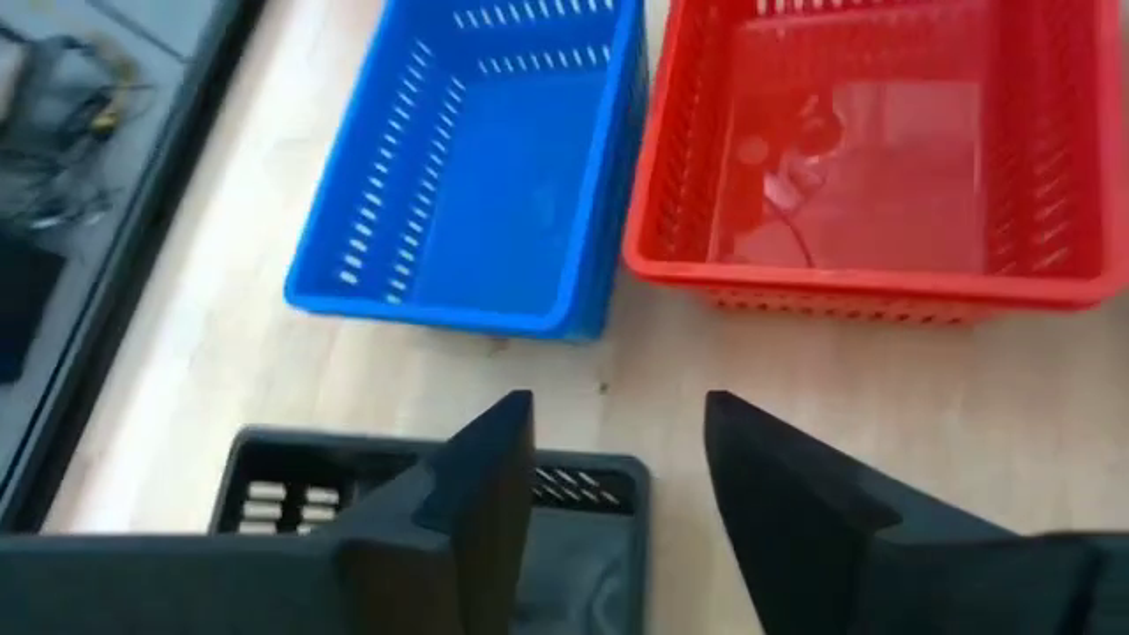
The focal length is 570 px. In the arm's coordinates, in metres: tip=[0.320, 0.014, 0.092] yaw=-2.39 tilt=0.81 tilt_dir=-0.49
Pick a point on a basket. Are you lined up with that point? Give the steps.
Basket: at (583, 480)
Going straight down, the gripper lands at: (693, 487)
Offset right in the image ~ -0.028 m
Offset up in the image ~ -0.002 m
Image right, in the arm's axes = (cos(yaw), sin(yaw)) = (cos(-2.39), sin(-2.39)) = (-0.731, -0.683)
Image up, in the arm's axes = (-sin(yaw), cos(yaw)) = (0.683, -0.731)
Move = offset right * image right + offset up * image up = -0.028 * (-0.731, -0.683) + (-0.002) * (0.683, -0.731) = (0.019, 0.021) m
New position = tip + move = (0.320, 0.014) + (0.019, 0.021) = (0.339, 0.035) m
Distance to move = sqrt(0.019**2 + 0.021**2) = 0.028 m
Lined up (within 0.02 m)? 0.028 >= 0.02, so no
